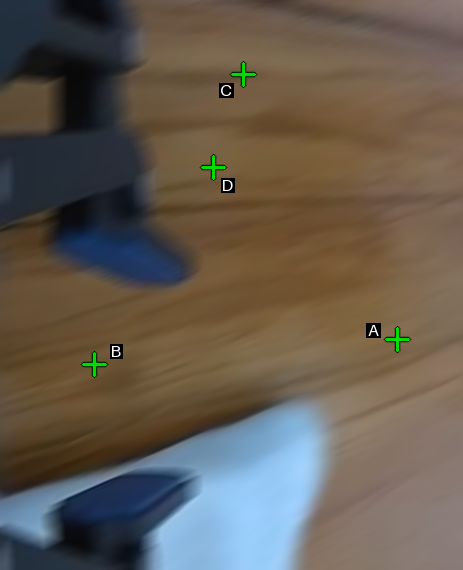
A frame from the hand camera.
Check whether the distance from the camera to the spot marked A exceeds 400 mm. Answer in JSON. {"result": false}
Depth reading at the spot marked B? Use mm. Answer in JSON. {"result_mm": 190}
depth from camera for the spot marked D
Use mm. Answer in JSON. {"result_mm": 197}
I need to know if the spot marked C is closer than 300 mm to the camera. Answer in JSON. {"result": true}
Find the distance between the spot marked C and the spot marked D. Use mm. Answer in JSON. {"result_mm": 31}
